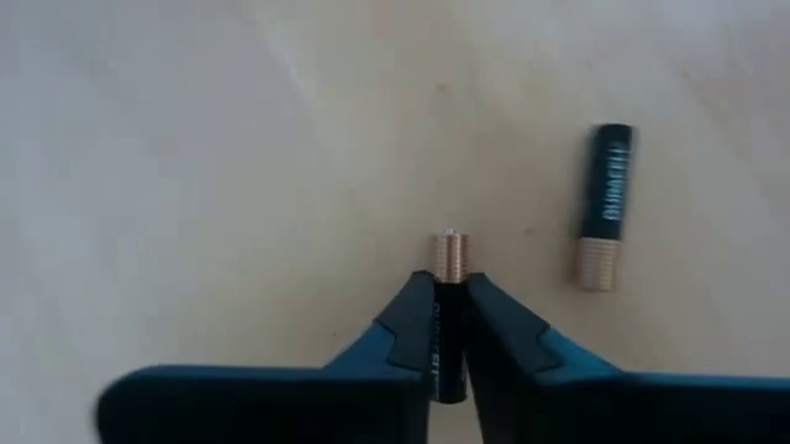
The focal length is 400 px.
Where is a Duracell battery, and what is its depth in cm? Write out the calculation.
Location: (610, 156)
Edge pixels: (594, 289), (614, 124)
Size in pixels = sqrt((614 - 594)**2 + (289 - 124)**2) = 166 px
Physical size ~ 4.0 cm
Depth = focal length * physical size / size in pixels = 400 * 4.0 / 166 = 9.6 cm
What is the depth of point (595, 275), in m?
0.097
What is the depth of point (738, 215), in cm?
9.6
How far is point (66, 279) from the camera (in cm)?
10.6
